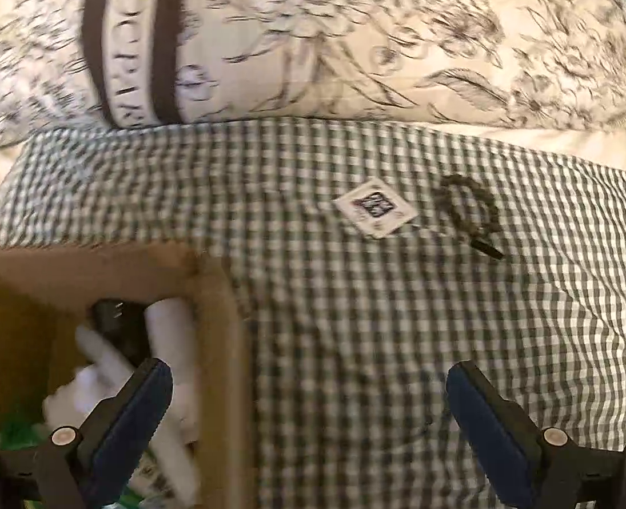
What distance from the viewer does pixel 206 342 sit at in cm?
15.5

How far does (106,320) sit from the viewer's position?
0.243 meters

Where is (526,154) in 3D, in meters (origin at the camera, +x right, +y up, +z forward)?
(0.276, 0.131, 0.385)

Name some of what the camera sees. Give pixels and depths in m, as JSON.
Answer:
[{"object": "cardboard box", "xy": [219, 388], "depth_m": 0.152}, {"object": "checked cloth", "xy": [522, 331], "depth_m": 0.302}, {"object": "printed code", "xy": [375, 206], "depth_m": 0.350}]

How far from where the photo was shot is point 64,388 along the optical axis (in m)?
0.199

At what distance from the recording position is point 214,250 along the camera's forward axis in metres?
0.317

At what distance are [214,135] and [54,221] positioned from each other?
214 mm

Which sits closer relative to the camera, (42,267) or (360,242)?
(42,267)

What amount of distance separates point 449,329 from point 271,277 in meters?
0.169

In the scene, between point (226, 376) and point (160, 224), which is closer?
point (226, 376)

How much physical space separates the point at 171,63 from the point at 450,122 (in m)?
0.337

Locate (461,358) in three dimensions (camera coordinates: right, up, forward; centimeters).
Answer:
(13.5, -9.3, 29.1)

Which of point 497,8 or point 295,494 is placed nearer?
point 295,494

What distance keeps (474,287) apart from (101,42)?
0.478m

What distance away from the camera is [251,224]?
33.5cm

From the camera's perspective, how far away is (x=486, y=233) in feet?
1.135

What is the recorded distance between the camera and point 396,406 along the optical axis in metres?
0.270

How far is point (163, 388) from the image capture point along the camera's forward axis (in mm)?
99
